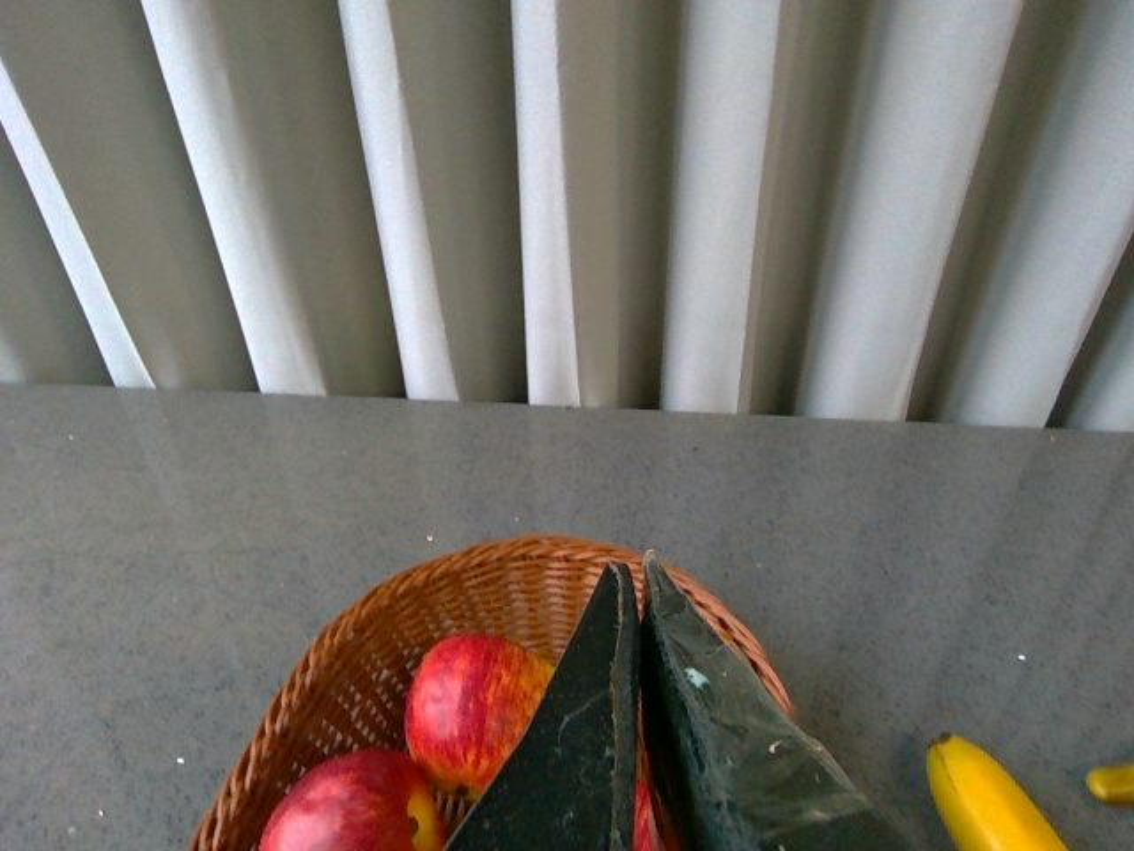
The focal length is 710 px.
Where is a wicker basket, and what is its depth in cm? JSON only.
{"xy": [521, 589], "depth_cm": 40.3}
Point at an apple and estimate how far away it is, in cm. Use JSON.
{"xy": [364, 798], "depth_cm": 25.8}
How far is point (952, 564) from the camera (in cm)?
48.1
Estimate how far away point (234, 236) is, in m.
0.590
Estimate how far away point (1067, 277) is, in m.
0.533
